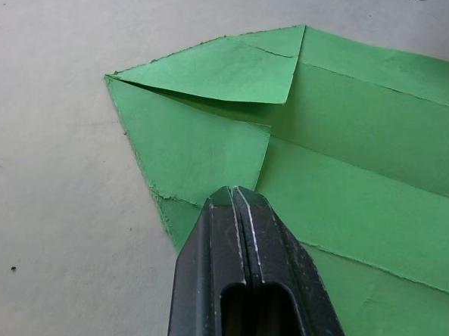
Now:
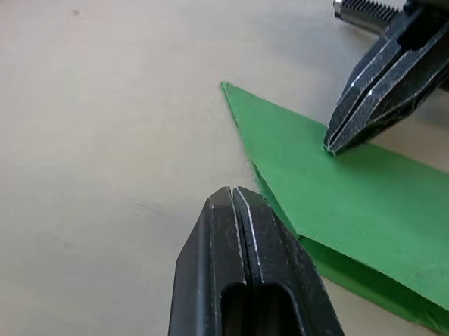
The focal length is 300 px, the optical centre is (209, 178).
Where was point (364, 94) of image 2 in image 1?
moved
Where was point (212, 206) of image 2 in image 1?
on the gripper
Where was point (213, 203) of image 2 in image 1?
on the gripper
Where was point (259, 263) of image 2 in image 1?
on the gripper
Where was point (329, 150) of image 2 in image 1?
moved
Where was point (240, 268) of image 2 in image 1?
on the gripper
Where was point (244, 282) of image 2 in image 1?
on the gripper
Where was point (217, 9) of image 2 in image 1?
out of view
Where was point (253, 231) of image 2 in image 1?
on the gripper
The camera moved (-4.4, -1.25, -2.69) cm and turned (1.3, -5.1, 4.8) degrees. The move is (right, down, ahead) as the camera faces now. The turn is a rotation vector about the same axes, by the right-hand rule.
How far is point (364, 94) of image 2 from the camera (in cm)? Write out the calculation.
In image 1: it moved, so can't triangulate
Estimated depth ≈ 12.3 cm
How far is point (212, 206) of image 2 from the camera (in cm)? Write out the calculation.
In image 1: it moves with the camera, so can't triangulate
Estimated depth ≈ 7.5 cm
